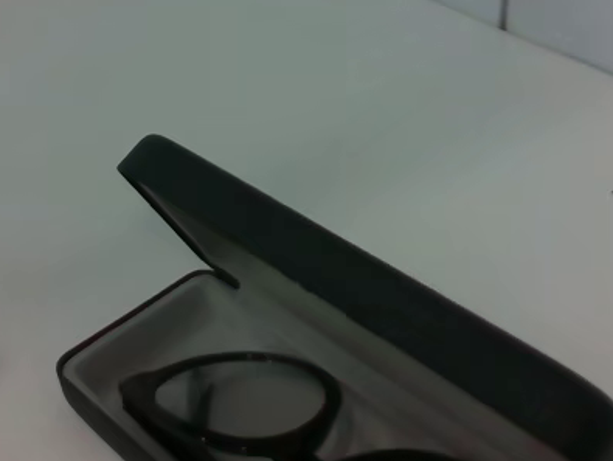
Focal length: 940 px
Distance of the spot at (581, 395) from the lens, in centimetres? Maybe 20.6 cm.
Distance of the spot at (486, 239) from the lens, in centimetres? Maybe 35.8 cm.
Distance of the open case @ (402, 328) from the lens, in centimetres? Maybe 22.1 cm.
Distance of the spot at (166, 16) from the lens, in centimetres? Maybe 51.2 cm.
